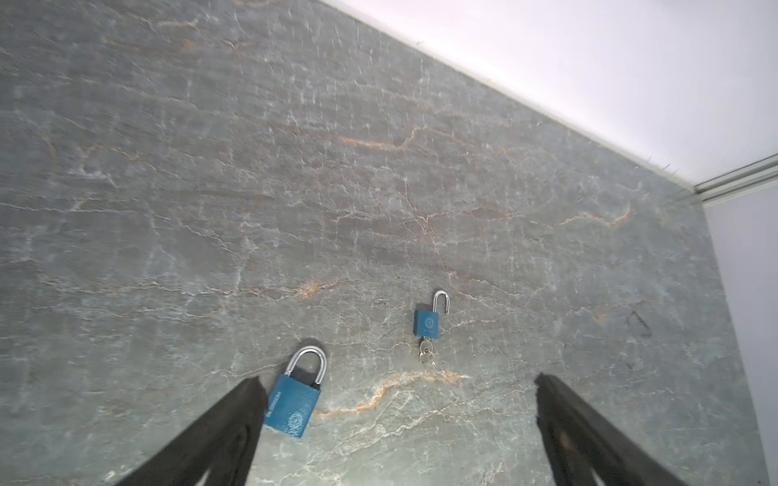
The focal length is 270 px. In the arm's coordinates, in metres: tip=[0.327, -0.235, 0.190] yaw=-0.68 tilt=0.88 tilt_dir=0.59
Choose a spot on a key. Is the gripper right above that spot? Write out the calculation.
Key: at (426, 351)
Going straight down, the gripper lands at: (327, 368)
Gap right in the picture ≈ 0.099 m
Gap up in the picture ≈ 0.012 m
Picture right, in the arm's axes = (cos(yaw), sin(yaw)) = (cos(-0.68), sin(-0.68)) = (0.778, -0.629)
Picture up, in the arm's axes = (-sin(yaw), cos(yaw)) = (0.629, 0.778)
Move = gap right · picture right + gap up · picture up = 0.099 · (0.778, -0.629) + 0.012 · (0.629, 0.778) = (0.085, -0.053) m
New position = tip + move = (0.327, -0.235) + (0.085, -0.053) = (0.412, -0.288) m
Length of the move = √(0.085² + (-0.053)²) = 0.100 m
Lined up (within 0.02 m)? 0.100 ≥ 0.02, so no
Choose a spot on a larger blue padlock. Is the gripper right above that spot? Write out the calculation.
Larger blue padlock: at (293, 404)
Going straight down, the gripper lands at: (327, 368)
Gap right in the picture ≈ -0.026 m
Gap up in the picture ≈ -0.025 m
Picture right, in the arm's axes = (cos(yaw), sin(yaw)) = (cos(-0.68), sin(-0.68)) = (0.778, -0.629)
Picture up, in the arm's axes = (-sin(yaw), cos(yaw)) = (0.629, 0.778)
Move = gap right · picture right + gap up · picture up = -0.026 · (0.778, -0.629) + (-0.025) · (0.629, 0.778) = (-0.036, -0.003) m
New position = tip + move = (0.327, -0.235) + (-0.036, -0.003) = (0.291, -0.238) m
Length of the move = √((-0.036)² + (-0.003)²) = 0.036 m
Lined up (within 0.02 m)? 0.036 ≥ 0.02, so no
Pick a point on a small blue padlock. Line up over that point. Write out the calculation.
Small blue padlock: at (428, 323)
Going straight down, the gripper lands at: (327, 368)
Gap right in the picture ≈ 0.098 m
Gap up in the picture ≈ 0.038 m
Picture right, in the arm's axes = (cos(yaw), sin(yaw)) = (cos(-0.68), sin(-0.68)) = (0.778, -0.629)
Picture up, in the arm's axes = (-sin(yaw), cos(yaw)) = (0.629, 0.778)
Move = gap right · picture right + gap up · picture up = 0.098 · (0.778, -0.629) + 0.038 · (0.629, 0.778) = (0.100, -0.032) m
New position = tip + move = (0.327, -0.235) + (0.100, -0.032) = (0.427, -0.267) m
Length of the move = √(0.100² + (-0.032)²) = 0.105 m
Lined up before the move (within 0.02 m)? 0.105 ≥ 0.02, so no
